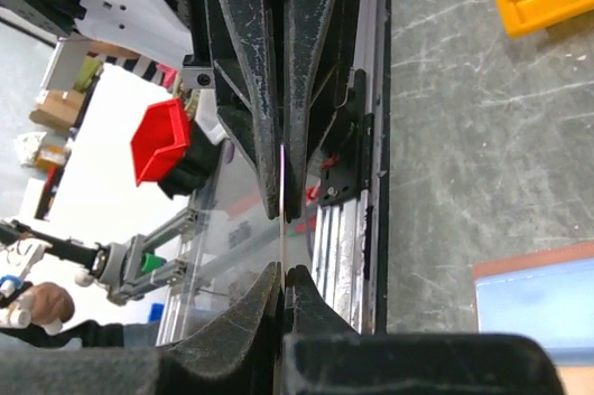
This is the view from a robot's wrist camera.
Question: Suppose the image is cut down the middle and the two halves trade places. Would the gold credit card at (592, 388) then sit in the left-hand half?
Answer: yes

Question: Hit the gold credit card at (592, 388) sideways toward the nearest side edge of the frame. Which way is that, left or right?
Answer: right

